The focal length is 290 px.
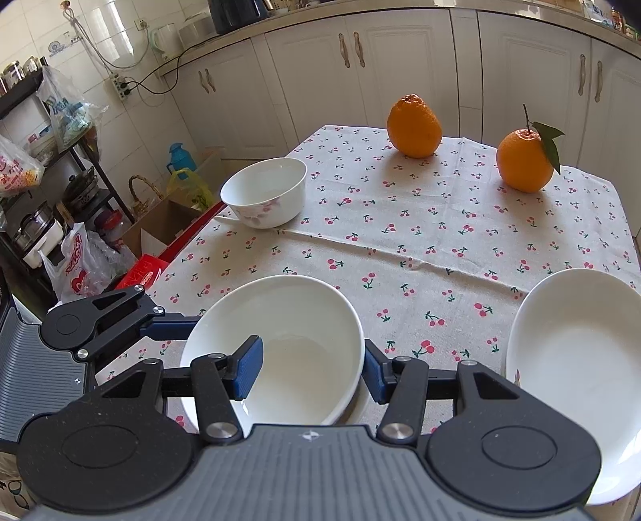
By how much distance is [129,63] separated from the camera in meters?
1.143

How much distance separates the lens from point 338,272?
0.293 meters

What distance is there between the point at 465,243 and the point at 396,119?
0.209 metres

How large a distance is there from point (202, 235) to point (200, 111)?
1.509 meters

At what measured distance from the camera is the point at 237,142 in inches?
61.21

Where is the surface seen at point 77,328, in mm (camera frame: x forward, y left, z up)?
(144, 146, -33)

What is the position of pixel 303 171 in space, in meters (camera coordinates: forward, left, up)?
(0.345, 0.008, 0.125)

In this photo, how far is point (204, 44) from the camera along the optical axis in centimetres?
108.5

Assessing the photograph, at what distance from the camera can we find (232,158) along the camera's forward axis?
1682 mm

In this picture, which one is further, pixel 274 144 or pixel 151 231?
pixel 274 144

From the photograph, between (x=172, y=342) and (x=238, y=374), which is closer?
(x=238, y=374)

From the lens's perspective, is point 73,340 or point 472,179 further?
point 472,179

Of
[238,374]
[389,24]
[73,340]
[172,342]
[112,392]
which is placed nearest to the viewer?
[112,392]

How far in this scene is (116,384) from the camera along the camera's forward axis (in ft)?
0.227

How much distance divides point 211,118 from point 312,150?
1352 millimetres

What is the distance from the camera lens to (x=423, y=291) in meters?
0.253

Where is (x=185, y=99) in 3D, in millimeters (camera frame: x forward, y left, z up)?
(1456, 749, 1051)

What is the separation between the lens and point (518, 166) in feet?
0.917

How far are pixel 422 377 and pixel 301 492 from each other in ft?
0.181

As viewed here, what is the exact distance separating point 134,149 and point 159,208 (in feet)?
2.587

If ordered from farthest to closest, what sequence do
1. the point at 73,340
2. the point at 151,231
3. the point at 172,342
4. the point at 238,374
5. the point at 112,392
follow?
the point at 151,231 → the point at 172,342 → the point at 73,340 → the point at 238,374 → the point at 112,392

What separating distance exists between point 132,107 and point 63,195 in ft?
2.107

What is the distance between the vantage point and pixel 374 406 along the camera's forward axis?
19.3 centimetres
